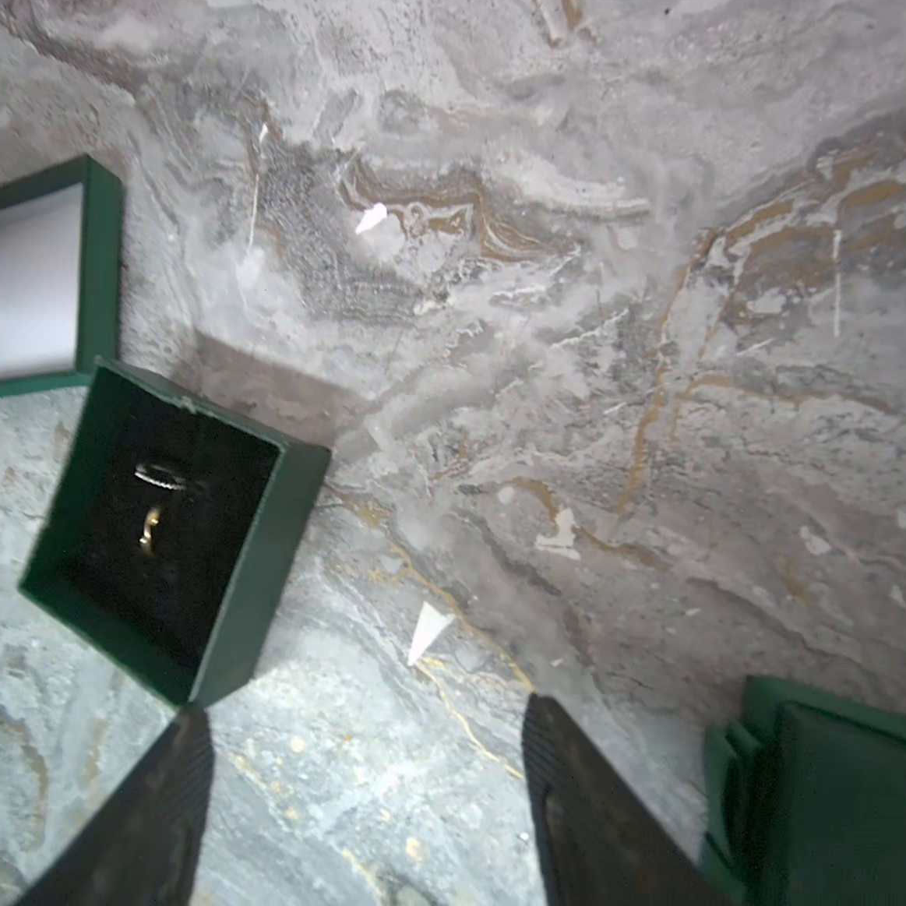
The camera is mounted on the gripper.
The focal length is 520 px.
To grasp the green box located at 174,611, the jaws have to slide left.
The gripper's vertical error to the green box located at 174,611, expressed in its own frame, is 42 mm down.
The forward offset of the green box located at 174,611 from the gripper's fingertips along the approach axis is 70 mm.
